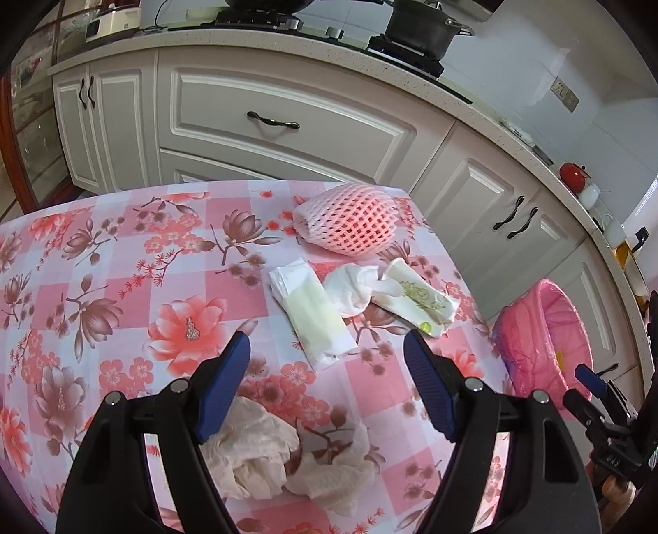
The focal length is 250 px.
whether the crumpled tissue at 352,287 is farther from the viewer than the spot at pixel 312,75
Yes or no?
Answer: no
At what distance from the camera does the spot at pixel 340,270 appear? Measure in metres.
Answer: 0.233 metres
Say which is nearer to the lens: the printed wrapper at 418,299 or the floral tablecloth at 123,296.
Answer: the floral tablecloth
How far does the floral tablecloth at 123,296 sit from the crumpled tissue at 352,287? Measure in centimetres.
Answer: 22.3 centimetres
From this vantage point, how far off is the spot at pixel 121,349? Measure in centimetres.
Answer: 15.9 centimetres
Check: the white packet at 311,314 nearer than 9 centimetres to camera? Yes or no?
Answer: no
